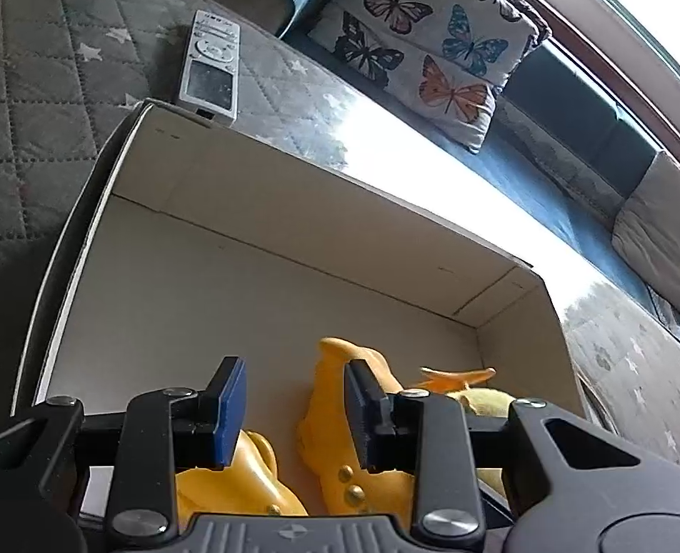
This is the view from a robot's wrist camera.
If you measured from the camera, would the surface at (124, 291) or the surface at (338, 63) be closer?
surface at (124, 291)
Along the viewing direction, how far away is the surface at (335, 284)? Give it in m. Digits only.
0.311
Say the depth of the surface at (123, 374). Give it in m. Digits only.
0.207
